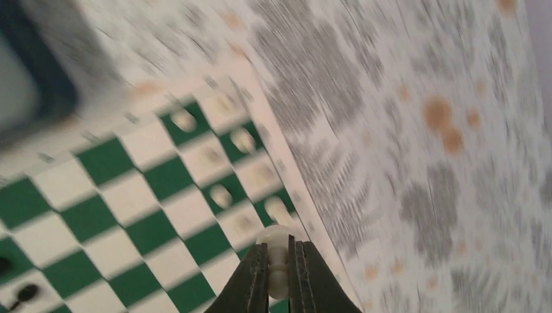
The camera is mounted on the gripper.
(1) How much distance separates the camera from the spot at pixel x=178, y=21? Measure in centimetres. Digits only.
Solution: 23.9
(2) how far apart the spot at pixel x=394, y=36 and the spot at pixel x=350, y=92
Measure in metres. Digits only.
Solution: 0.078
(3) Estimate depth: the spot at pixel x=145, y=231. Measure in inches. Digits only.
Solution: 10.0
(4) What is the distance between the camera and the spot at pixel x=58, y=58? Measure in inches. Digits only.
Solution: 8.7
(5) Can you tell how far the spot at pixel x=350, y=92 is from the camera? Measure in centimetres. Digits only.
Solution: 28.9
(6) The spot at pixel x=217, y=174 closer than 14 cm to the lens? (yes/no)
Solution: no
